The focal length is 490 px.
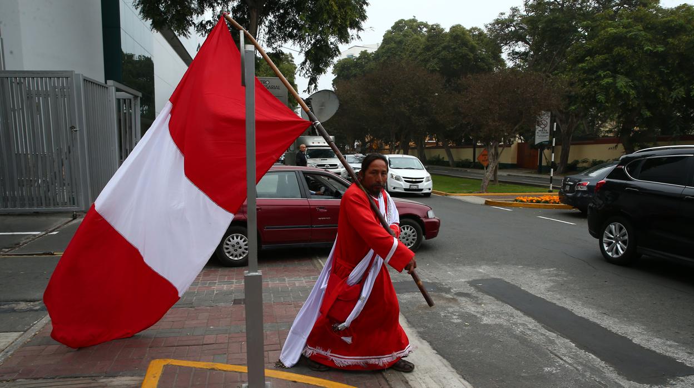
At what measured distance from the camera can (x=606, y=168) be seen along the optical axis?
13.4m

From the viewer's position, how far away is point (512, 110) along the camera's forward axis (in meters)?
19.7

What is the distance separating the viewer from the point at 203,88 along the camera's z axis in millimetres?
3330

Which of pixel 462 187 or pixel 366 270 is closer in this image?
pixel 366 270

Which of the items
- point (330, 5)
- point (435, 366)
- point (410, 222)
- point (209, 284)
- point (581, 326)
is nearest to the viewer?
point (435, 366)

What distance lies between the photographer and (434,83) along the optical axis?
33.4m

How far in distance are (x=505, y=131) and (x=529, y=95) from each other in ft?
5.41

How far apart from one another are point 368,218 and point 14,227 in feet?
27.8

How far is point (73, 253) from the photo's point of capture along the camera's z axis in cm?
358

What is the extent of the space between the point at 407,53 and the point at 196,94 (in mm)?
42924

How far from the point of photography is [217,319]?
16.0ft

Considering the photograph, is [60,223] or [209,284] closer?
[209,284]

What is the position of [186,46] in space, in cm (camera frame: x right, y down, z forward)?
(-1239, -1136, 3762)

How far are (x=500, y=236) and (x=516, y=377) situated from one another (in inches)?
250

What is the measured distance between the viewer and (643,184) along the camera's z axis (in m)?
7.01

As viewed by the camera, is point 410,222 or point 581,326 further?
point 410,222

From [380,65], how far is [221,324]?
1279 inches

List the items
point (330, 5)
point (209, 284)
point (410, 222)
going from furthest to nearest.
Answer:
1. point (330, 5)
2. point (410, 222)
3. point (209, 284)

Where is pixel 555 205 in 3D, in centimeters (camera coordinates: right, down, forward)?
(645, 35, 1505)

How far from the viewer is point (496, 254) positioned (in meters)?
8.20

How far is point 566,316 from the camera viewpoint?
522 centimetres

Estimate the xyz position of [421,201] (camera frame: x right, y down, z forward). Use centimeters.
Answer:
(261, 26, 1700)

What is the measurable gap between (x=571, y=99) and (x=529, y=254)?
2296 centimetres
